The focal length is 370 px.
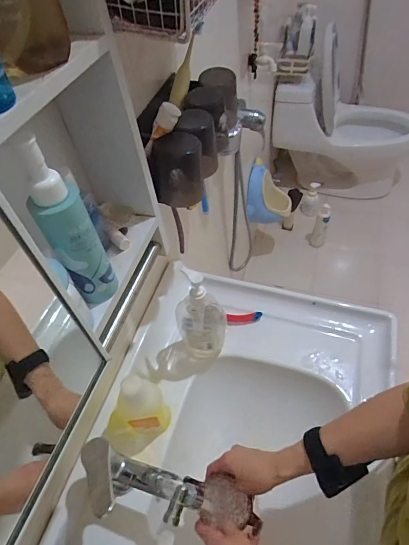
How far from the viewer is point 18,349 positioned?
59.7 centimetres

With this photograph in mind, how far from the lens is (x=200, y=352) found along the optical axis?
0.697m

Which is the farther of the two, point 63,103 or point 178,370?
point 178,370

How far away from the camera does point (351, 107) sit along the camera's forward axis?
1.923 m

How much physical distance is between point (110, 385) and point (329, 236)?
4.986ft

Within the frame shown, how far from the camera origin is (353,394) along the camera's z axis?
0.647 m

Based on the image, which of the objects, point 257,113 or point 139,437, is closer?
point 139,437

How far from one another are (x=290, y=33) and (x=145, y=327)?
1.543 m

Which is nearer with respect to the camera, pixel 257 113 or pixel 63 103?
pixel 63 103

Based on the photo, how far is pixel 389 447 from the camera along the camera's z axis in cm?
43.7

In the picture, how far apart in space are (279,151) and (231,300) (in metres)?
1.361

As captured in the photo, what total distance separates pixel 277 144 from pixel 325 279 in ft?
2.353

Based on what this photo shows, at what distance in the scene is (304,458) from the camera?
0.487 m

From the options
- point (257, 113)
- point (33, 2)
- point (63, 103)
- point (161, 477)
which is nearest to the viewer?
point (33, 2)

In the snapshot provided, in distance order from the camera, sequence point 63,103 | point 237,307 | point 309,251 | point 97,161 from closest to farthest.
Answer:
point 63,103, point 97,161, point 237,307, point 309,251

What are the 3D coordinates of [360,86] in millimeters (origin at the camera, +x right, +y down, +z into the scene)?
(849, -1012, 1981)

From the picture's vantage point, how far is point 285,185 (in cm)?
202.1

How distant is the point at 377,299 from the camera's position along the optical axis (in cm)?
168.8

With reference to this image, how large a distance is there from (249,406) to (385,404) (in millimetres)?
285

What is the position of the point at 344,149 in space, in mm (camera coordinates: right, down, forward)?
(694, -609, 1799)

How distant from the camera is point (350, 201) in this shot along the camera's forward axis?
1.971 metres

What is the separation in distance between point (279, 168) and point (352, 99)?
23.39 inches

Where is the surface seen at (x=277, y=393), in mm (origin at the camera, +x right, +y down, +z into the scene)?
(136, 226, 684)
